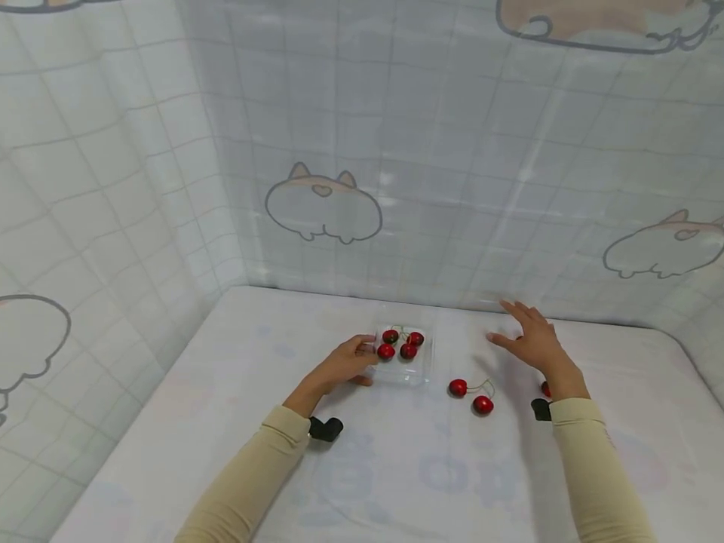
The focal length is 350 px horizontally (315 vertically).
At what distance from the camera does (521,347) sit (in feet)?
1.841

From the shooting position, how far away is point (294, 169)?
581mm

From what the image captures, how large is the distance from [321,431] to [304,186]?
16.72 inches

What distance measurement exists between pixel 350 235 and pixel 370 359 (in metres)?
0.253

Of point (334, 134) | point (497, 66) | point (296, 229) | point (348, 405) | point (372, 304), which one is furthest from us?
point (372, 304)

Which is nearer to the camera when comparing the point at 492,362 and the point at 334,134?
the point at 334,134

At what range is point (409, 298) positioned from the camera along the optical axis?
2.504 feet

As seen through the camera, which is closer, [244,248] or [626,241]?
[626,241]

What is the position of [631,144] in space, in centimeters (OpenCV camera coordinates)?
(36.7, -19.1, 44.3)

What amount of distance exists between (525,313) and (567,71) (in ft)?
1.309

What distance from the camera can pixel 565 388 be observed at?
1.504ft

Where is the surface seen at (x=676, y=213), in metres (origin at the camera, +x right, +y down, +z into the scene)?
(0.491, -0.101, 0.503)

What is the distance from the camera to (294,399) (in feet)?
1.662

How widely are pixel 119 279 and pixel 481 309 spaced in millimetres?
655

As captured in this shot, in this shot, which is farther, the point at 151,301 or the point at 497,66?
the point at 151,301

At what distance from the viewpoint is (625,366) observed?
637 millimetres

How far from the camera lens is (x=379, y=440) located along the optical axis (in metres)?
0.553

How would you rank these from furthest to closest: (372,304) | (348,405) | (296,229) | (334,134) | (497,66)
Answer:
(372,304), (296,229), (348,405), (334,134), (497,66)

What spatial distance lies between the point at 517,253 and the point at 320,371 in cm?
41.1

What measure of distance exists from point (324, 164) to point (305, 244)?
0.643ft

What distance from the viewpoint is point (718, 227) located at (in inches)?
20.34

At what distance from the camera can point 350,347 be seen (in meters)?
0.605

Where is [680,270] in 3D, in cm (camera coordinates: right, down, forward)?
(58.7, -0.3, 59.3)
